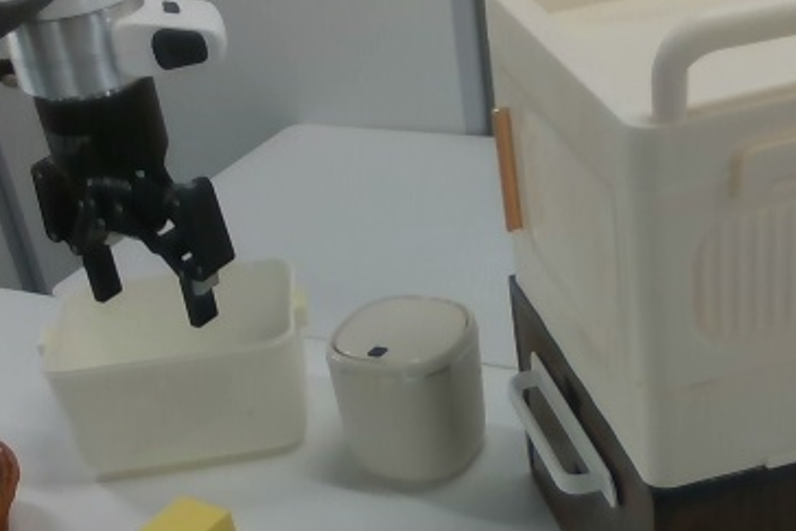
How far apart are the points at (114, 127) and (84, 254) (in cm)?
13.2
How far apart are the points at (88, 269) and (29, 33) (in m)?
0.193
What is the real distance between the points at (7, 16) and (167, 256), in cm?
20.0
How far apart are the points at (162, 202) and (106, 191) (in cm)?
4.5
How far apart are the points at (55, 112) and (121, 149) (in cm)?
4.4
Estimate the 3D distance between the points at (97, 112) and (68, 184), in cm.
10.2
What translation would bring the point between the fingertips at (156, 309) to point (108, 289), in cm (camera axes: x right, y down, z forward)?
-3.8, -1.6, 1.7
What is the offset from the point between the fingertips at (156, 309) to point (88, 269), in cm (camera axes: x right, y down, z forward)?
-4.7, -2.7, 0.0
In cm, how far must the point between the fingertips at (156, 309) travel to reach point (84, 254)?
6.2
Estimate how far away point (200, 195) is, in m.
0.839
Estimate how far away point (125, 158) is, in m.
0.826
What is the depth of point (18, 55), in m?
0.788
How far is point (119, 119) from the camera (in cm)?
81.4
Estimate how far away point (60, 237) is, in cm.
92.1
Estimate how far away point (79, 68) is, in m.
0.783
